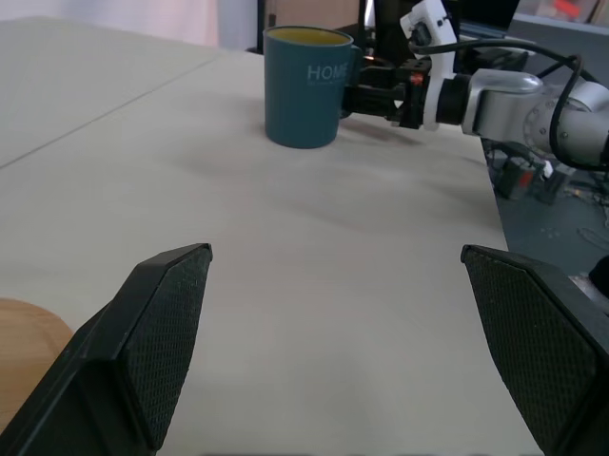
Depth of the teal mug at (x=306, y=85) from the viewer, in millimeters? No need to be exact. About 322 mm.
Which is the more distant of the point at (x=121, y=106) and the point at (x=145, y=268)? The point at (x=121, y=106).
i need the depth for the point at (x=571, y=311)
(in millimeters) No need to be exact. About 63 mm.
Say the depth of the point at (x=443, y=156). (in millimeters) No need to be exact. About 379 mm.
